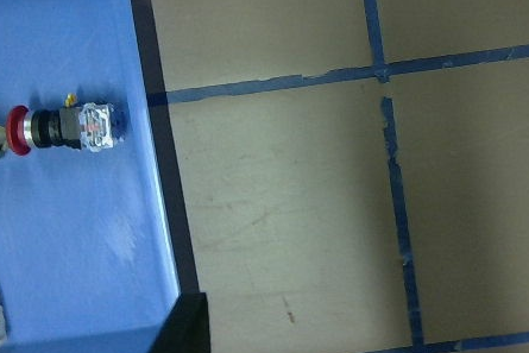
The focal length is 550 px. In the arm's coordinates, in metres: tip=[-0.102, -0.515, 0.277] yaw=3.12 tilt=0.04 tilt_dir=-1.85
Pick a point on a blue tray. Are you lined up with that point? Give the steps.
Blue tray: pixel (58, 227)
Where the gripper would land: (344, 151)
Error right in the image ≈ -0.234 m
Error up in the image ≈ -0.059 m
Image right, in the arm's axes = (cos(yaw), sin(yaw)) = (cos(3.12), sin(3.12)) = (-1.000, 0.022)
Image up, in the arm's axes = (-sin(yaw), cos(yaw)) = (-0.022, -1.000)
Move = error right × image right + error up × image up = -0.234 × (-1.000, 0.022) + (-0.059) × (-0.022, -1.000) = (0.235, 0.054) m
Target = tip + move = (-0.102, -0.515) + (0.235, 0.054) = (0.133, -0.461) m
Length of the move = √(0.235² + 0.054²) = 0.241 m
Lined up (within 0.02 m)? 0.241 ≥ 0.02, so no
